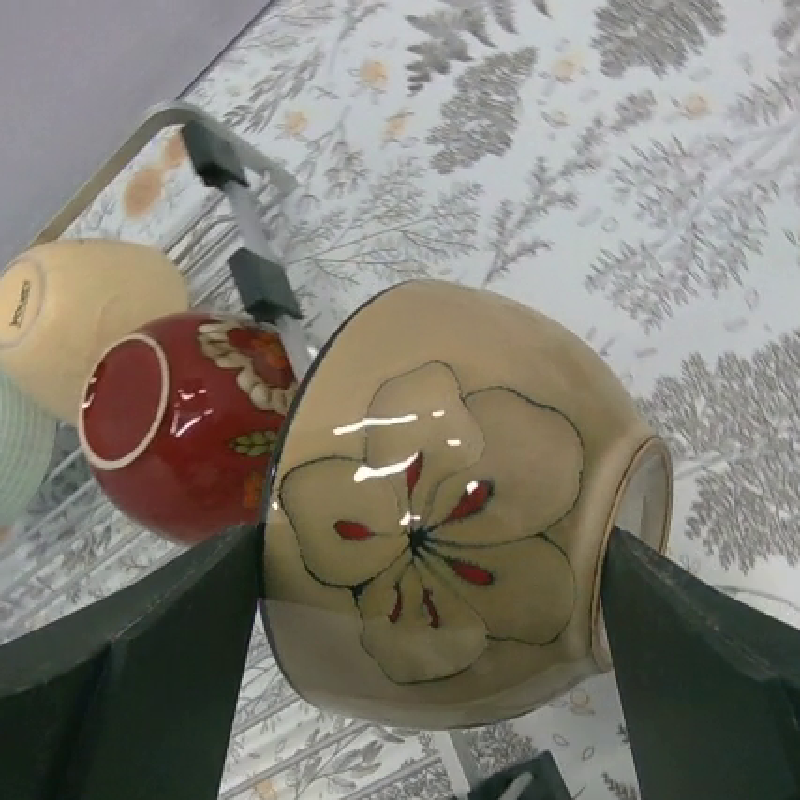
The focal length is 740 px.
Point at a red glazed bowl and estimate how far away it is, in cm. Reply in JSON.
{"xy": [190, 394], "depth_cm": 29.3}
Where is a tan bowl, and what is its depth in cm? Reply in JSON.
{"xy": [68, 298], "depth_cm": 35.0}
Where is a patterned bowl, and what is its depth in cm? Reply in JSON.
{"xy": [463, 454], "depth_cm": 13.6}
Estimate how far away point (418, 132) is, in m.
0.393
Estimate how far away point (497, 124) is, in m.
0.368
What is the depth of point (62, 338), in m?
0.354
